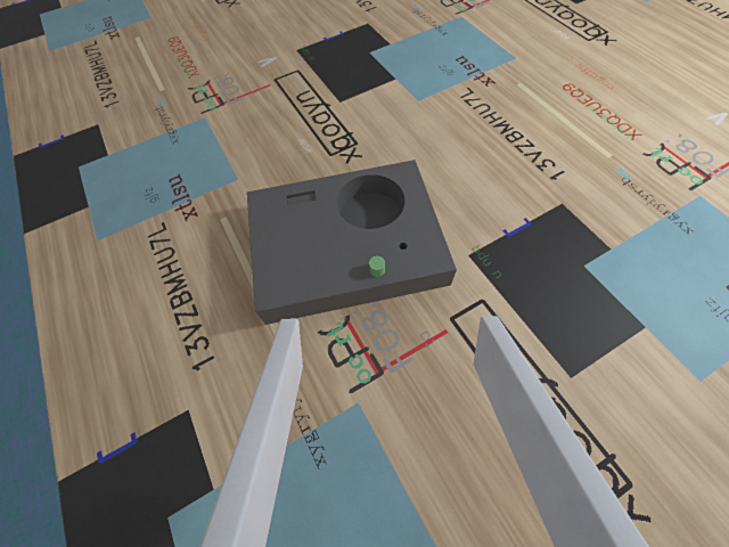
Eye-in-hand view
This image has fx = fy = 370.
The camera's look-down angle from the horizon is 62 degrees.
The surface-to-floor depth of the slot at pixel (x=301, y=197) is 3 millimeters.
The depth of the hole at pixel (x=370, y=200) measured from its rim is 20 millimeters.
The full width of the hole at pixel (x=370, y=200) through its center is 47 millimeters.
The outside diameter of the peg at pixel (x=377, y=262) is 10 millimeters.
